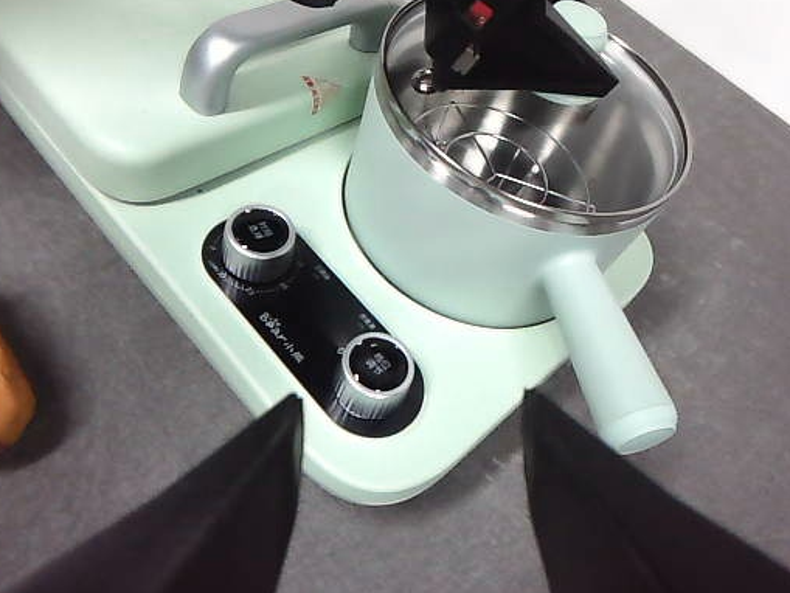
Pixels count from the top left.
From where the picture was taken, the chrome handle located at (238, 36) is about 331 mm away.
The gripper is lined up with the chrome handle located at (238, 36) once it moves 82 mm to the left and 45 mm up.
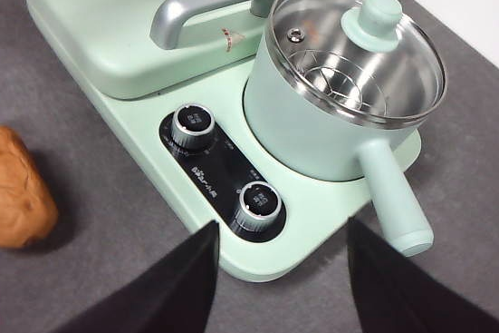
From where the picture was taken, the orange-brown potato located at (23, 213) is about 283 mm away.
